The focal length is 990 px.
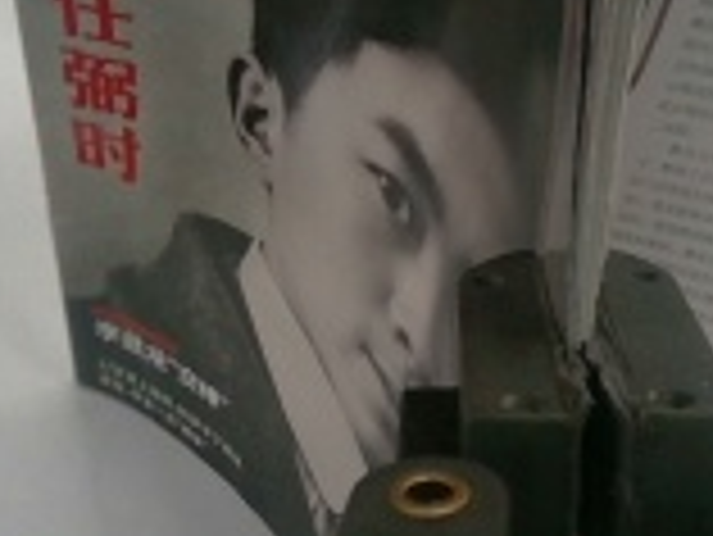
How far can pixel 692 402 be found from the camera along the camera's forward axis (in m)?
0.08

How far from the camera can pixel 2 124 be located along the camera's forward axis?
16.02 inches

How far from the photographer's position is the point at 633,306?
9.4 cm

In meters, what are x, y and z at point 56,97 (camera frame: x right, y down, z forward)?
(-0.070, -0.040, 0.243)

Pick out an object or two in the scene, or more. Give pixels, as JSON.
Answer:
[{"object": "magazine", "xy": [351, 120]}]

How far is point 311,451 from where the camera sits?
240 millimetres

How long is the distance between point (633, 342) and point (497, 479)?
22mm

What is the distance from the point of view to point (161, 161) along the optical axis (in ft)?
0.77

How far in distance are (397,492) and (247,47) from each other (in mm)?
135

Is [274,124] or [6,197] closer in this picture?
[274,124]

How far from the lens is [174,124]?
0.739 ft

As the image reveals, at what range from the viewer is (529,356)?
0.09 meters

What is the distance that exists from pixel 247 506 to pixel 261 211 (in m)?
0.12

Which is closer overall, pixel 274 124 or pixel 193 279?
pixel 274 124

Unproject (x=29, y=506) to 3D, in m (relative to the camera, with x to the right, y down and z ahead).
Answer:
(-0.094, 0.070, 0.299)

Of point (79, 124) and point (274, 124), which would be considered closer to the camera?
point (274, 124)

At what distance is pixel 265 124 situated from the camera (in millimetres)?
198
